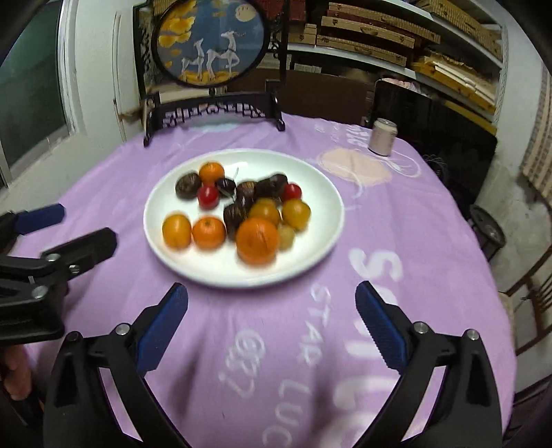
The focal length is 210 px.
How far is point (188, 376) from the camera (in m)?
0.14
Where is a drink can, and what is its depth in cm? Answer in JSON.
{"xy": [384, 131], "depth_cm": 43.6}
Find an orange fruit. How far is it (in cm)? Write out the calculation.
Pixel: (257, 238)
Endpoints: (257, 217), (257, 265)
Size in the image = 265 − 217 = 48 px
True size ≈ 4.7 cm
Distance = focal length × true size / size in the image = 210 × 4.7 / 48 = 20.6 cm
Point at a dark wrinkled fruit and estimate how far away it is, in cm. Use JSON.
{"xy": [188, 184], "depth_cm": 27.6}
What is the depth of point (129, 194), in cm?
30.1
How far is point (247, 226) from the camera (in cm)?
20.6
